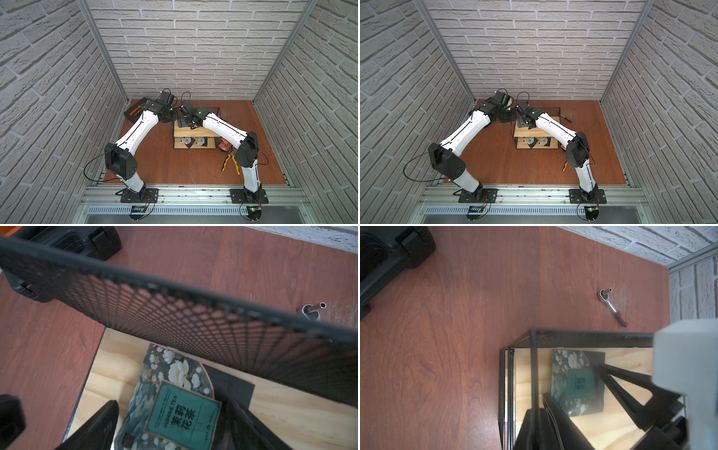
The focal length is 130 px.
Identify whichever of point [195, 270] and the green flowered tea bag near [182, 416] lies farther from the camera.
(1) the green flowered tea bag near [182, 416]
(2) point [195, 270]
(2) point [195, 270]
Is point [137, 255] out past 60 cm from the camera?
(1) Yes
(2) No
(2) No
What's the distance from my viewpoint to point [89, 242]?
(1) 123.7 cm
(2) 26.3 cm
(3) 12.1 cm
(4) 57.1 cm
(2) 26.3 cm
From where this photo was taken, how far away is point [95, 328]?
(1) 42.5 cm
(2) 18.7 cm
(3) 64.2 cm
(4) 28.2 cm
(4) 28.2 cm
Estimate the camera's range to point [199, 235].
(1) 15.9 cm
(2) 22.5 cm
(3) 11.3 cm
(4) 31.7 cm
(4) 31.7 cm
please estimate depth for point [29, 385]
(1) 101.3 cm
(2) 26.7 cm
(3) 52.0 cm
(2) 26.7 cm
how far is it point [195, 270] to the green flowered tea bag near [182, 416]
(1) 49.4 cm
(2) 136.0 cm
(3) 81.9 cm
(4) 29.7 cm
(4) 29.7 cm
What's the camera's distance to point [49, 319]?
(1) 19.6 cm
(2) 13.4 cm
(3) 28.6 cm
(3) 28.6 cm
